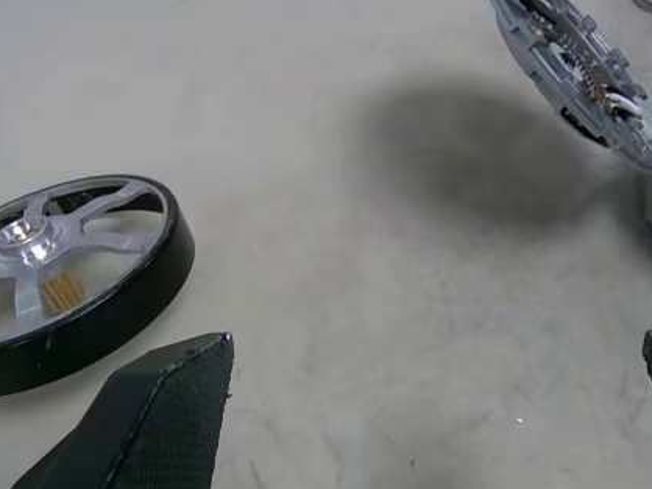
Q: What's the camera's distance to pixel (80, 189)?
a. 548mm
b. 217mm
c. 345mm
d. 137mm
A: b
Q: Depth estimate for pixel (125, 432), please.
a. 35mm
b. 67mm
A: b
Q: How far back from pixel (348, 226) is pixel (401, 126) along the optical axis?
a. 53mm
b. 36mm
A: b
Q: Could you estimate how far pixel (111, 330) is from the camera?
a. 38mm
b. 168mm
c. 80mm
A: b
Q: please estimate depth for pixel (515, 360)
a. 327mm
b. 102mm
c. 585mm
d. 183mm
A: d
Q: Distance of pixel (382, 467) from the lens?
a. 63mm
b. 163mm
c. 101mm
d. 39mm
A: b
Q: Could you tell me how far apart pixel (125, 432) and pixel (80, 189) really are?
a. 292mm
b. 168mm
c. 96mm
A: b
